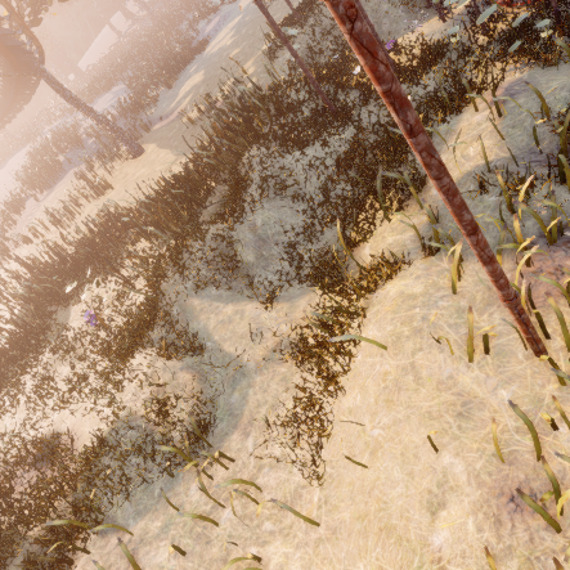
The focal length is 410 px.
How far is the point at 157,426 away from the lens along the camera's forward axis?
367 inches

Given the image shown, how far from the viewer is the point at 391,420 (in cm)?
659

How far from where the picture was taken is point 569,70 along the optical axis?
8.93 metres

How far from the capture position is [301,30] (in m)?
18.1

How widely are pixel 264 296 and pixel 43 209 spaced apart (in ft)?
67.5

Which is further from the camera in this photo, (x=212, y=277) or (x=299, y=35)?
(x=299, y=35)

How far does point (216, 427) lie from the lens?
8874 mm

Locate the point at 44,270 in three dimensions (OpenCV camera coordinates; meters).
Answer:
(-10.90, -0.65, 17.75)

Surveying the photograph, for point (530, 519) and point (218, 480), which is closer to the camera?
point (530, 519)

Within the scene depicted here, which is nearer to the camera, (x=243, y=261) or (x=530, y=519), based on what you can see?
(x=530, y=519)

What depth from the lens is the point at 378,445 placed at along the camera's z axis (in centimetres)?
656

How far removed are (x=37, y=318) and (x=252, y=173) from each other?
31.6ft

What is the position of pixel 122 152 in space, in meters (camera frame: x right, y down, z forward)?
(-9.37, -7.64, 22.82)

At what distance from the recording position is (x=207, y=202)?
46.6ft

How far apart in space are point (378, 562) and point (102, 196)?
20892 mm

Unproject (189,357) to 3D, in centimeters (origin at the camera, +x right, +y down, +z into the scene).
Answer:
(-235, 174, 989)

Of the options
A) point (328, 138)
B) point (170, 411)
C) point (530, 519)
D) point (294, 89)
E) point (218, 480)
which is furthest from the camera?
point (294, 89)

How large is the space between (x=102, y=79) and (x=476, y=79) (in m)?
45.8

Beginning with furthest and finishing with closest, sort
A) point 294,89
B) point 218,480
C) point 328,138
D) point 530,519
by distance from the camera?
point 294,89, point 328,138, point 218,480, point 530,519

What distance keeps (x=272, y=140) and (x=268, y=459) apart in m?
9.82

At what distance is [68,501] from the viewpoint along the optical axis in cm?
831

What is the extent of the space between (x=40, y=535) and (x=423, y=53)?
15.3 metres

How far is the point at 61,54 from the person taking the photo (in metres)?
57.6
